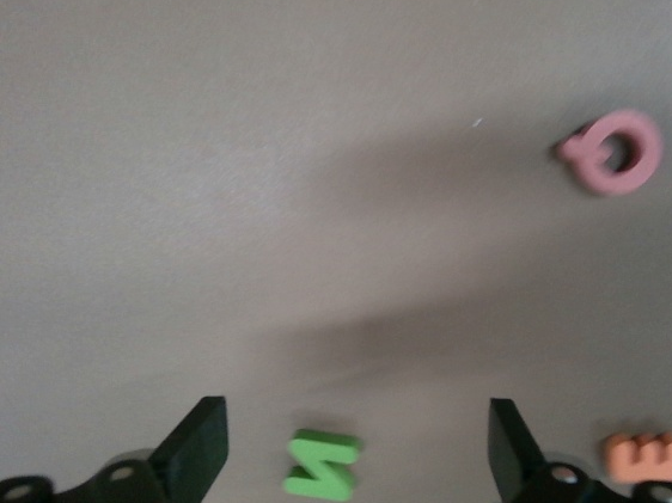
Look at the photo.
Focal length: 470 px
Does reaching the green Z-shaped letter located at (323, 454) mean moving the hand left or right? left
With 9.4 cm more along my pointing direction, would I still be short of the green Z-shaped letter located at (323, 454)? no
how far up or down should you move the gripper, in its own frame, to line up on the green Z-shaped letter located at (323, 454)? 3.9 cm down
